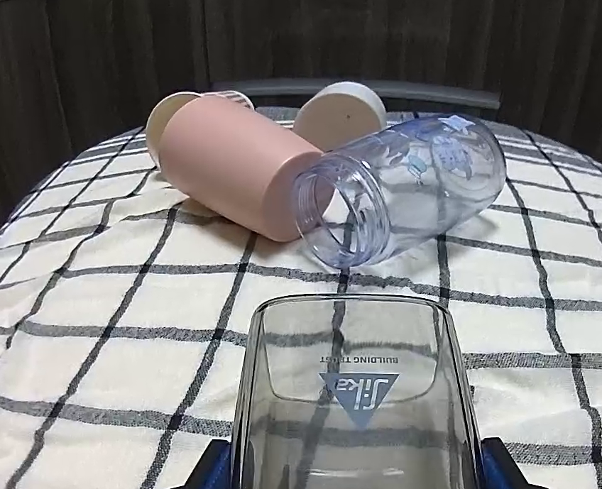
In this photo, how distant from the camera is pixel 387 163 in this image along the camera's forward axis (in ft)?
0.696

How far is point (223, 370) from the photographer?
0.594 feet

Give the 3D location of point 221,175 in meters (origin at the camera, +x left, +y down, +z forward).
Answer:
(0.046, -0.041, 0.252)

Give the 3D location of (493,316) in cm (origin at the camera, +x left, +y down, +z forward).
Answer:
(-9.6, 3.4, 20.1)

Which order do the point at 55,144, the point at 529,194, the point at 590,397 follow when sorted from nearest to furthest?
the point at 590,397
the point at 529,194
the point at 55,144

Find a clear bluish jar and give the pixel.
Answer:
(406, 188)

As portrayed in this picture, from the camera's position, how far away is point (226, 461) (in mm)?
93

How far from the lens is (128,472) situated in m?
0.139

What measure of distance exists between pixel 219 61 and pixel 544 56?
65.2cm

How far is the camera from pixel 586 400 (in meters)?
0.151

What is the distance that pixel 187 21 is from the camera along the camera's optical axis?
80.1 cm

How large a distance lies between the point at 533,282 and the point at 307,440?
18.5cm

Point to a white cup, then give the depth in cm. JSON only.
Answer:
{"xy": [342, 110], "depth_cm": 30.9}

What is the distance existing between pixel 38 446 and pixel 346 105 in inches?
11.05

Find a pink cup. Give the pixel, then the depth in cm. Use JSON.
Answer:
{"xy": [243, 167], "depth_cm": 24.3}

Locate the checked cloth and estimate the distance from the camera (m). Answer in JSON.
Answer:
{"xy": [65, 380], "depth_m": 0.179}

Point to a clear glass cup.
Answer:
(356,472)

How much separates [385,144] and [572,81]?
0.790m

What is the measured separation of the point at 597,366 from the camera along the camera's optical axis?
16.6 cm

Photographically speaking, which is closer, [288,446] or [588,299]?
[288,446]

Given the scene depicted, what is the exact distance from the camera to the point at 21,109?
77.7cm

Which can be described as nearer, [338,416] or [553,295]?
[338,416]
